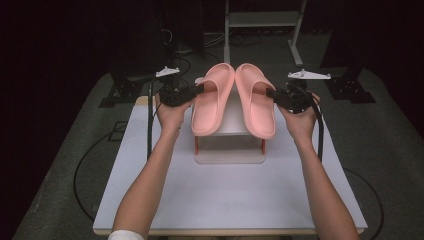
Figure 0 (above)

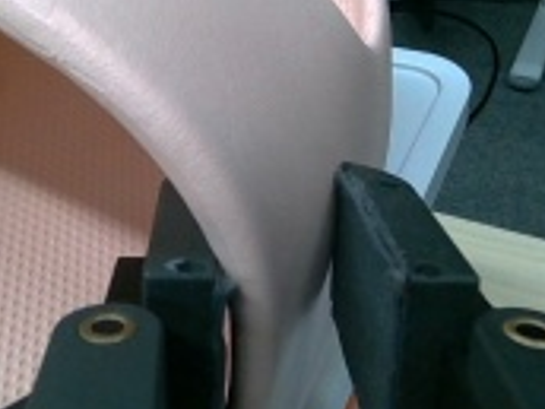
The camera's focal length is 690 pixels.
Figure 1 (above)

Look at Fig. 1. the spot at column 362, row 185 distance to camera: 0.095 m
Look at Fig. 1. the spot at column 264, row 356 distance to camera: 0.084 m
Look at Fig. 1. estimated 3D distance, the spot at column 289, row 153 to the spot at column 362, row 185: 0.011 m
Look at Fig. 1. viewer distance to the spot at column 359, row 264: 0.086 m
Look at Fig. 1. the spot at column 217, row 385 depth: 0.078 m
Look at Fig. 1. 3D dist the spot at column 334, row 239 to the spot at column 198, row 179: 0.030 m
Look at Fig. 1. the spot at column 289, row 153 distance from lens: 0.091 m
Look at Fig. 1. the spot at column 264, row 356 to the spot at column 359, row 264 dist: 0.016 m
